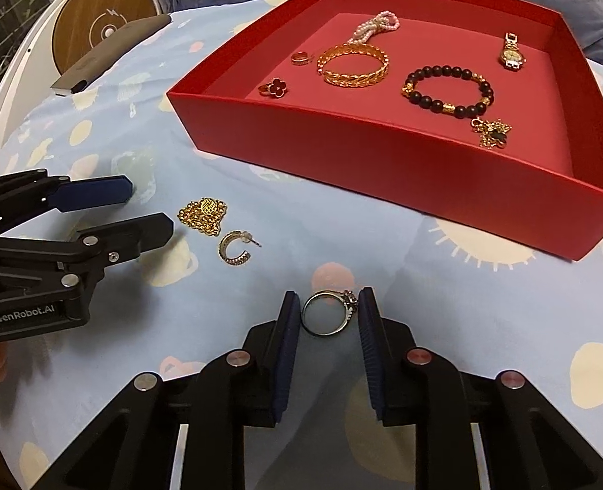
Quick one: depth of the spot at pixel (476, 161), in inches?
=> approx. 3.9 inches
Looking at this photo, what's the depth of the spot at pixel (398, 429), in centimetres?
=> approx. 10.2 centimetres
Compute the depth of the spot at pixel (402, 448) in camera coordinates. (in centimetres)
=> approx. 9.8 centimetres
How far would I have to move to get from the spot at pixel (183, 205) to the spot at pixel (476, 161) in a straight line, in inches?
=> approx. 6.2 inches
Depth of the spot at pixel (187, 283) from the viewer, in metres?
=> approx. 0.152 metres
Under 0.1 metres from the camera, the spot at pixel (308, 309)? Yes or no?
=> no
